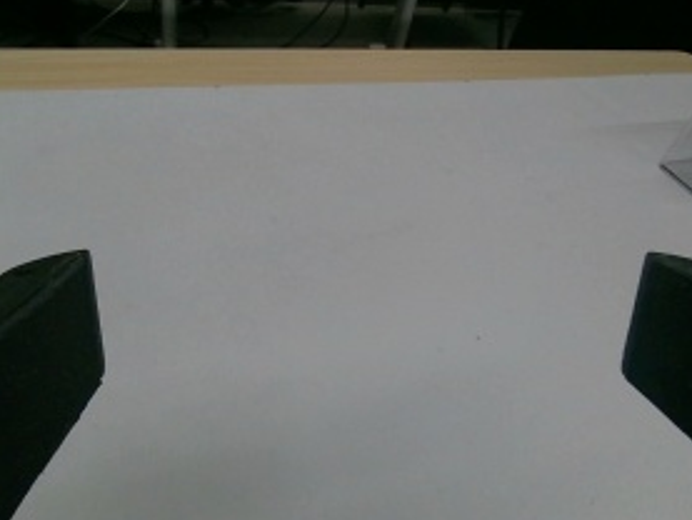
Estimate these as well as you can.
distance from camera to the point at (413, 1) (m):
1.73
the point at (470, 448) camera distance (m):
0.20
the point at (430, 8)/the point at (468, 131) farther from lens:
point at (430, 8)
